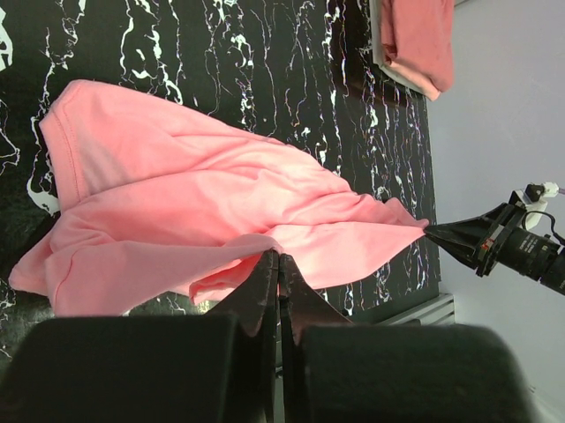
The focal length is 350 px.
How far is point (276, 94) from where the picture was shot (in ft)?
1.544

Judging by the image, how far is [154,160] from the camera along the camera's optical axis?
33.0 cm

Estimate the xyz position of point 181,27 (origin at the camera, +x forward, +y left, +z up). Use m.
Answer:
(0.373, 0.112, 0.205)

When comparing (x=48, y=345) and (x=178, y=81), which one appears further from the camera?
(x=178, y=81)

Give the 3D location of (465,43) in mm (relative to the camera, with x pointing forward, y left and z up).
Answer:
(826, -442, 416)

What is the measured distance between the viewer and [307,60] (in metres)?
0.523

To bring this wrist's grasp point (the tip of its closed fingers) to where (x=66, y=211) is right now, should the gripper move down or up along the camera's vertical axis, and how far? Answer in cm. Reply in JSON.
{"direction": "up", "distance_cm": 2.2}

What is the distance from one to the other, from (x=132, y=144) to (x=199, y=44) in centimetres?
15.2

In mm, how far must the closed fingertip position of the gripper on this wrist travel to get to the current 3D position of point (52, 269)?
187

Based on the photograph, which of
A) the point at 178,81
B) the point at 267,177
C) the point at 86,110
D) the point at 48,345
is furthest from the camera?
the point at 267,177

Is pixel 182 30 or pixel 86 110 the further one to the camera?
pixel 182 30

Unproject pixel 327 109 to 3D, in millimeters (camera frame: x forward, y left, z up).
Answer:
(549, -69, 168)

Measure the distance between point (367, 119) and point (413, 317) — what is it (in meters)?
0.408

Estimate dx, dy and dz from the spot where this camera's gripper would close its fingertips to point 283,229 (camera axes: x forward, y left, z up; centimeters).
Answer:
(28.6, -0.2, 0.1)

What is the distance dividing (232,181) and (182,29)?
0.573ft

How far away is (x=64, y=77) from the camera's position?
28.9 centimetres

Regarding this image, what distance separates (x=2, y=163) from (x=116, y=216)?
88 millimetres

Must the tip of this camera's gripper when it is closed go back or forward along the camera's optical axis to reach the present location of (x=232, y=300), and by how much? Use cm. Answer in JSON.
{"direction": "back", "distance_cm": 6.0}

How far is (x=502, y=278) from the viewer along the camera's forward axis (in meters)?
0.784

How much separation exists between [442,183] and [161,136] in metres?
0.745

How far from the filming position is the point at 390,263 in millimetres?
655

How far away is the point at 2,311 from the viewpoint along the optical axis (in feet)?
0.820

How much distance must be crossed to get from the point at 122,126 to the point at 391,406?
0.335m

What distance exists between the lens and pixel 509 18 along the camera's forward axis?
760 mm

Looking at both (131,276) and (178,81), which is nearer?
(131,276)

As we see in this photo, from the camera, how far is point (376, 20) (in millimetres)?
660

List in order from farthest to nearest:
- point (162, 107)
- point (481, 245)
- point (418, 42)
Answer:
point (418, 42)
point (481, 245)
point (162, 107)
